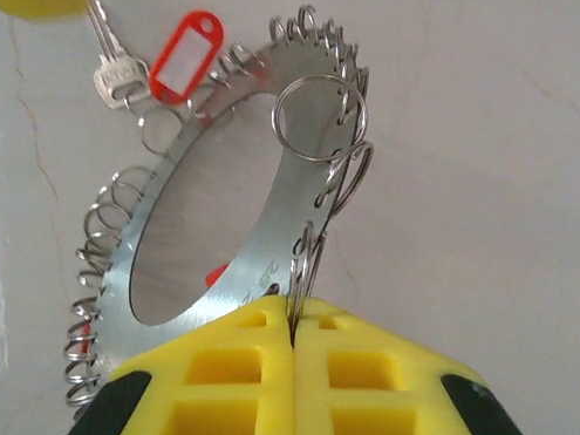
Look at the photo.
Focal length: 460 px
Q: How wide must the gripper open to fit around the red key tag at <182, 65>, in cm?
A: Probably around 2.1 cm.
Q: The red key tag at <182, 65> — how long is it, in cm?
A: Around 4.7 cm long.
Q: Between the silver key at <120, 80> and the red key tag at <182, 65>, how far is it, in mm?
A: I'd say 31 mm.
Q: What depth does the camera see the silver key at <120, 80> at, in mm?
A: 215 mm.
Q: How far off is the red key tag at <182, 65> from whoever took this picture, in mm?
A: Maybe 210 mm.
